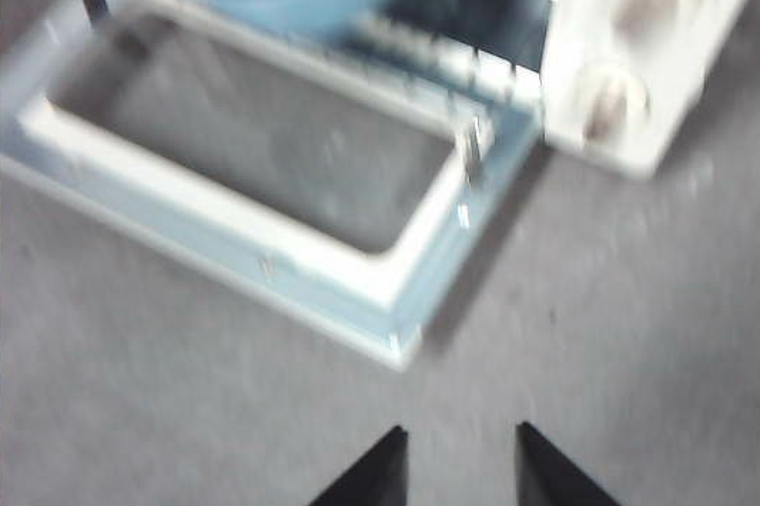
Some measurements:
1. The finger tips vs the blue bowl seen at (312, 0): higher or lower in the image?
lower
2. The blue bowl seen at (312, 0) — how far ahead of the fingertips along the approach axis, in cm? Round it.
about 20 cm
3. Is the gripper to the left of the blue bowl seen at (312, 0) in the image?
no
